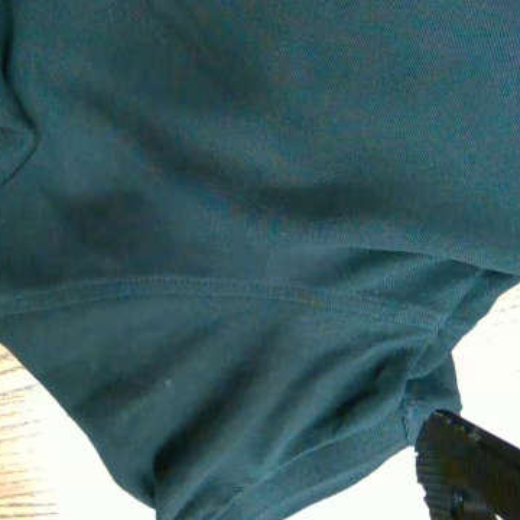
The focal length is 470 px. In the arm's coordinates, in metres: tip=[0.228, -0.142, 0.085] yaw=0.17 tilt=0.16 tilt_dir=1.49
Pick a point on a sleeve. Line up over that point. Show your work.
Sleeve: at (213, 289)
Where the gripper would land: (188, 277)
Gap right in the picture ≈ 0.010 m
Gap up in the picture ≈ -0.006 m
Picture right, in the arm's axes = (cos(yaw), sin(yaw)) = (cos(0.17), sin(0.17)) = (0.986, 0.169)
Picture up, in the arm's axes = (-sin(yaw), cos(yaw)) = (-0.169, 0.986)
Move = gap right × picture right + gap up × picture up = 0.010 × (0.986, 0.169) + (-0.006) × (-0.169, 0.986) = (0.011, -0.004) m
Target = tip + move = (0.228, -0.142) + (0.011, -0.004) = (0.239, -0.146) m
Distance to move = √(0.011² + (-0.004)²) = 0.012 m
Lined up before the move (within 0.02 m)? 0.012 < 0.02, so yes
